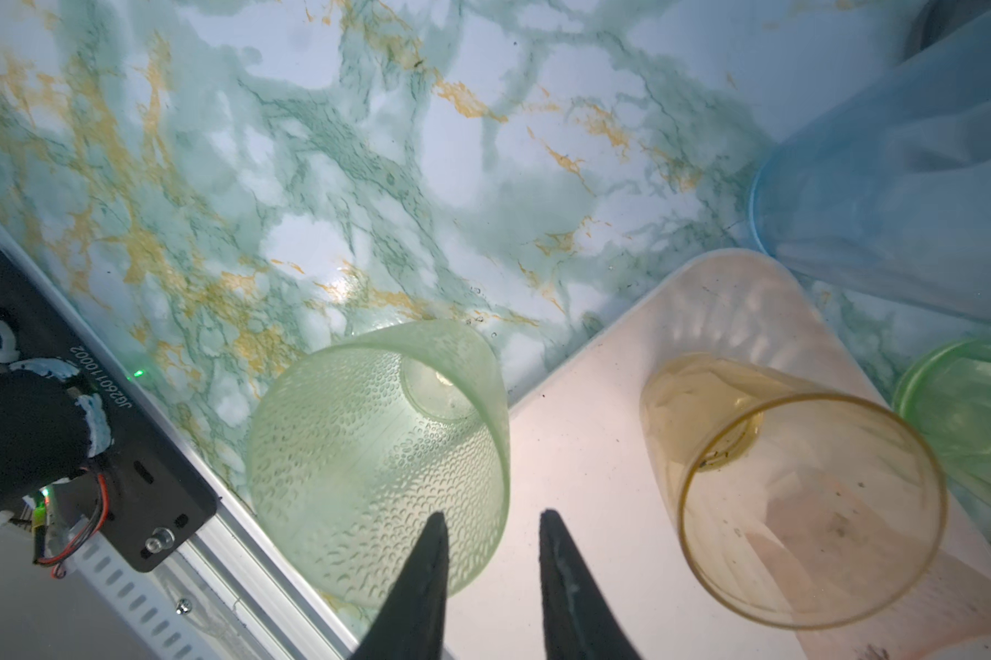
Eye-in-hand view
1. If they were matching objects, which would take up more pixels in this wrist-camera shot, the frosted tumbler @ (801, 482) or the tall translucent blue tumbler @ (871, 193)?
The tall translucent blue tumbler.
2. Assuming identical actual sizes, which would cover more pixels: the frosted tumbler @ (801, 482) or the tall translucent blue tumbler @ (871, 193)?
The tall translucent blue tumbler.
